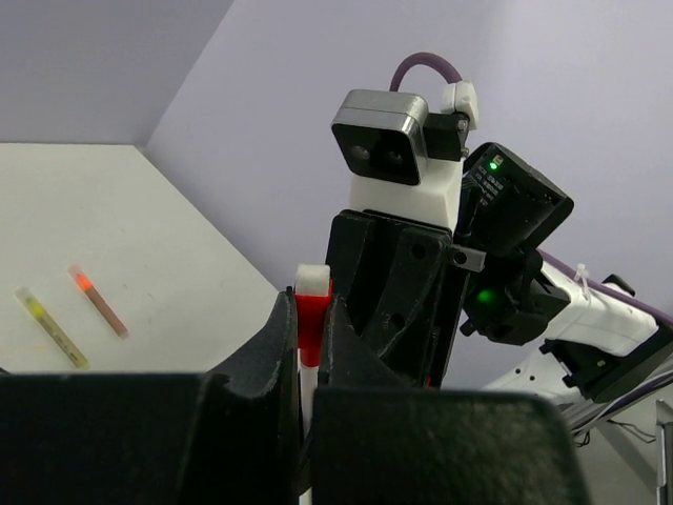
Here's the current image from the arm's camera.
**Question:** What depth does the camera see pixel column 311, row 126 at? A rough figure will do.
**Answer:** It's 80 cm away.

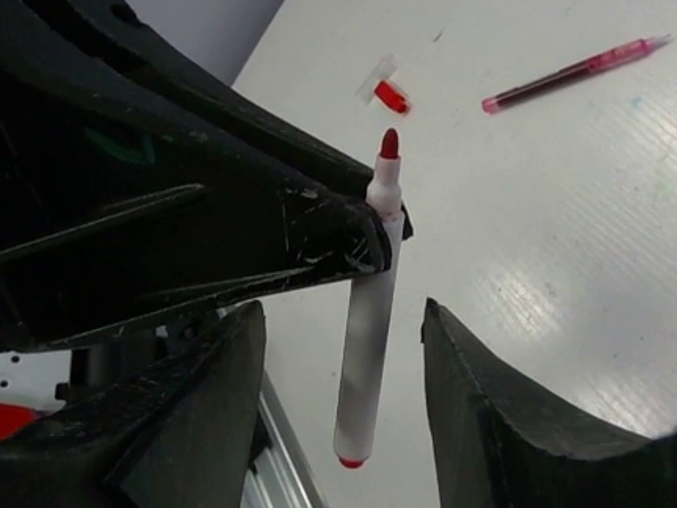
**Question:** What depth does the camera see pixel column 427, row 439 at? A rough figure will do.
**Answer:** It's 42 cm away.

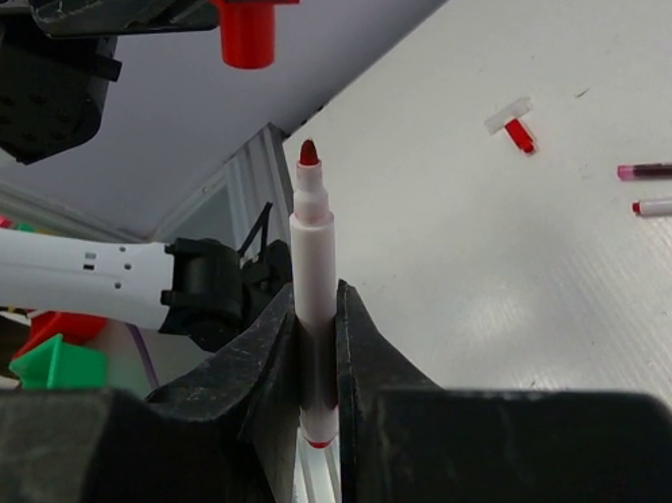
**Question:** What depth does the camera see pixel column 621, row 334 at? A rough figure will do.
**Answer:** It's 36 cm away.

